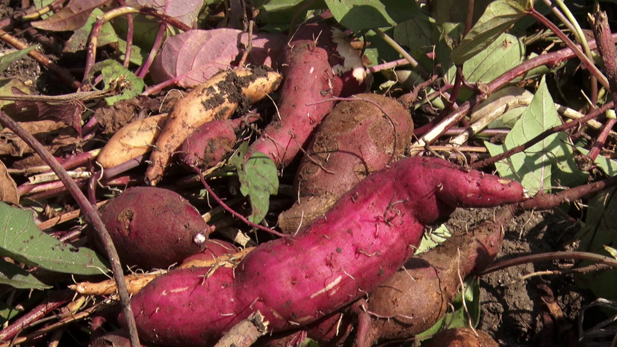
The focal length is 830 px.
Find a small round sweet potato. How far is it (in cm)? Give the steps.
Location: (153, 226)
Edges: (102, 215), (207, 239)
Span in the image = √((207 - 102)² + (239 - 215)²) = 108 px
Real span ≈ 6.2 cm
Depth = focal length · real span / span in the image = 830 · 6.2 / 108 = 47.6 cm
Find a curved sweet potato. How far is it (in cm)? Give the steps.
Location: (309, 89)
Edges: (272, 159), (340, 31)
Span in the image = √((340 - 272)² + (159 - 31)²) = 145 px
Real span ≈ 9.5 cm
Depth = focal length · real span / span in the image = 830 · 9.5 / 145 = 54.4 cm
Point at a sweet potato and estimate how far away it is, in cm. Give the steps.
Location: (411, 292)
Edges: (259, 346), (511, 216)
Span in the image = √((511 - 259)² + (346 - 216)²) = 284 px
Real span ≈ 16.2 cm
Depth = focal length · real span / span in the image = 830 · 16.2 / 284 = 47.3 cm
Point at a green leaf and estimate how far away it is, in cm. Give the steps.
Location: (540, 152)
Edges: (536, 191), (543, 78)
Span in the image = √((543 - 536)² + (191 - 78)²) = 113 px
Real span ≈ 7.3 cm
Depth = focal length · real span / span in the image = 830 · 7.3 / 113 = 53.6 cm
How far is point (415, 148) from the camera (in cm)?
52.3
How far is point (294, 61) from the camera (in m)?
0.545
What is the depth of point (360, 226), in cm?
45.6
